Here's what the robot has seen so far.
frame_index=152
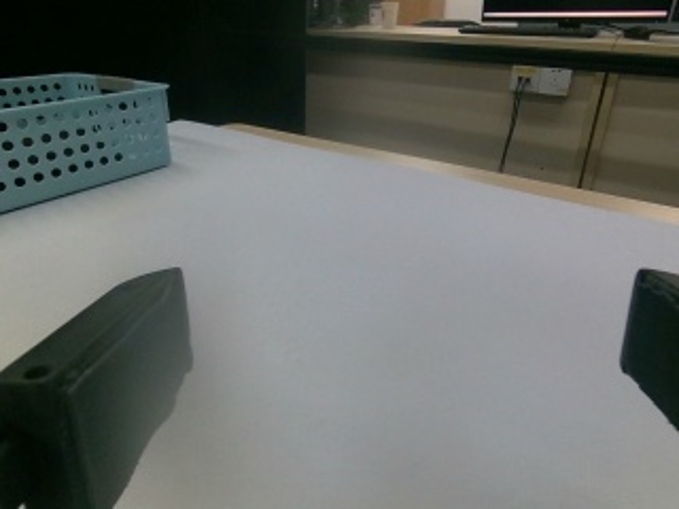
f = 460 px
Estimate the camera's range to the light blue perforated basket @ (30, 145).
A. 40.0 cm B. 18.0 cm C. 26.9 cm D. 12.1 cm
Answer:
A. 40.0 cm
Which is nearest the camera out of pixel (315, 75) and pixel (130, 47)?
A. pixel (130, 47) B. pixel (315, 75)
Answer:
A. pixel (130, 47)
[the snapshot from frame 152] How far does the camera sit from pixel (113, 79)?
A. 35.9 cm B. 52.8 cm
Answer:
B. 52.8 cm
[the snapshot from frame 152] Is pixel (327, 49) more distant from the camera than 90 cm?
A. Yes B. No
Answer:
A. Yes
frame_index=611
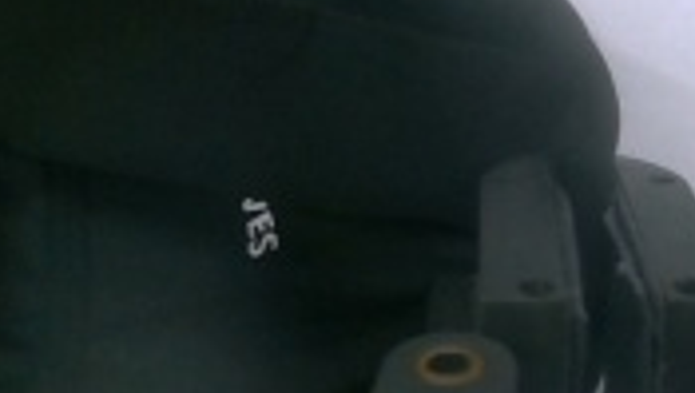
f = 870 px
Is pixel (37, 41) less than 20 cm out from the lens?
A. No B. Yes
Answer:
B. Yes
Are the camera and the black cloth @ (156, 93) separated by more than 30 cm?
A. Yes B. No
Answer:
B. No
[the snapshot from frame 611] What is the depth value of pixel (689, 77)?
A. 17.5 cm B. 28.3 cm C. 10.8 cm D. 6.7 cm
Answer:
A. 17.5 cm
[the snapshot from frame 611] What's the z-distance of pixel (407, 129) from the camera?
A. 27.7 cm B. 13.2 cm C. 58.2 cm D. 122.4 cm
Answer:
B. 13.2 cm
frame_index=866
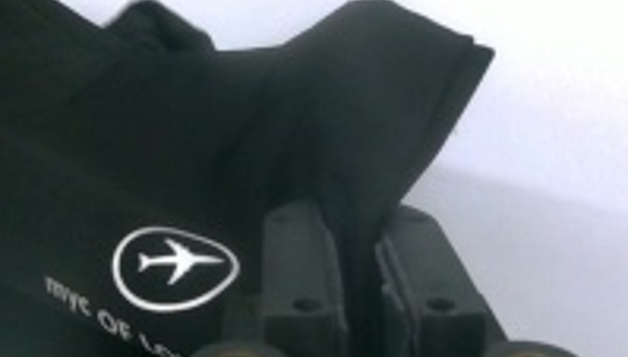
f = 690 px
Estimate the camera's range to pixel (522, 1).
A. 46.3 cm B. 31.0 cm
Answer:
B. 31.0 cm
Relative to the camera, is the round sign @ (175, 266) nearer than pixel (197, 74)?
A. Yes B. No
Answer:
A. Yes
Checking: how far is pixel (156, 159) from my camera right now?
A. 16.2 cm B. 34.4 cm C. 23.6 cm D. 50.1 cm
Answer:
A. 16.2 cm
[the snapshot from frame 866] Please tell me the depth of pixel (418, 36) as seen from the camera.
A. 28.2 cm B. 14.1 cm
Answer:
B. 14.1 cm
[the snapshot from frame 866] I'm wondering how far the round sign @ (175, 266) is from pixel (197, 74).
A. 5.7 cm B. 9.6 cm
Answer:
A. 5.7 cm
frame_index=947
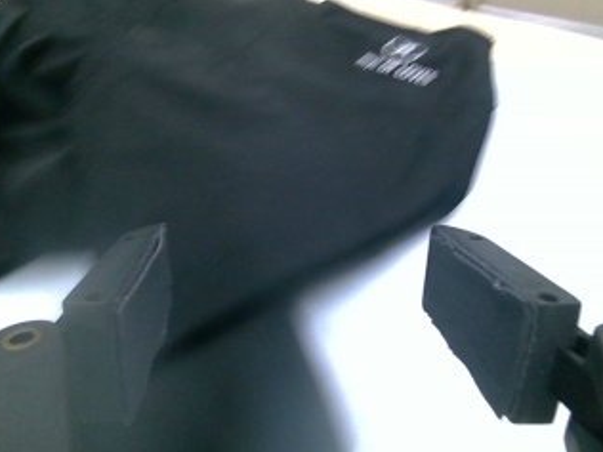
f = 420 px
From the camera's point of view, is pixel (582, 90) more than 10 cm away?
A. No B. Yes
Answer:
B. Yes
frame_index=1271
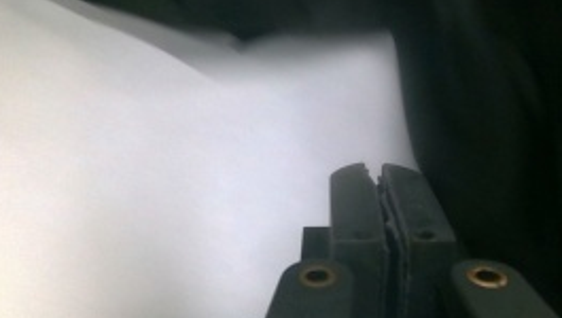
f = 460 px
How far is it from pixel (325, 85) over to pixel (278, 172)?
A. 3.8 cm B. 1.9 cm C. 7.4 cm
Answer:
A. 3.8 cm
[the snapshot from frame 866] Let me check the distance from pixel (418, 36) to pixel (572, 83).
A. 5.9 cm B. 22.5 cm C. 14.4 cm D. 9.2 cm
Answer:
C. 14.4 cm
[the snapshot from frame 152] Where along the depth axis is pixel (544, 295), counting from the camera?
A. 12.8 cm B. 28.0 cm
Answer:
B. 28.0 cm
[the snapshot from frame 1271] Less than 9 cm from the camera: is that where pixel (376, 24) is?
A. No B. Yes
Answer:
A. No
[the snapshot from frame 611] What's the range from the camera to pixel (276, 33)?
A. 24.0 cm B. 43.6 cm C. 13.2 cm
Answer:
C. 13.2 cm
